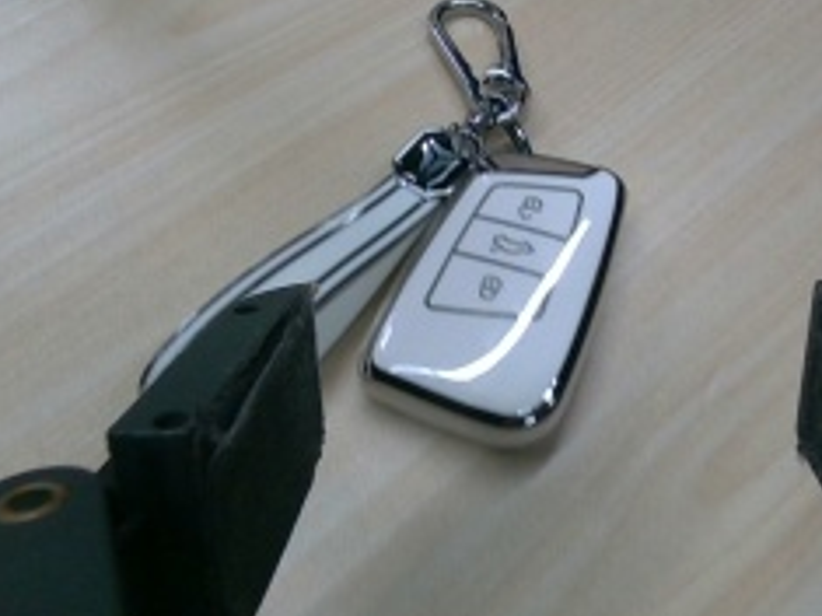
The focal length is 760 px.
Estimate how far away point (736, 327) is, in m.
0.17
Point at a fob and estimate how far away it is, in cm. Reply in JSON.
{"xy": [470, 369], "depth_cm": 14.3}
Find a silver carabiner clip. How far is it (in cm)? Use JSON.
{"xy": [494, 92], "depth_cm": 19.7}
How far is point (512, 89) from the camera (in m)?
0.20
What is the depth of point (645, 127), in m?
0.20
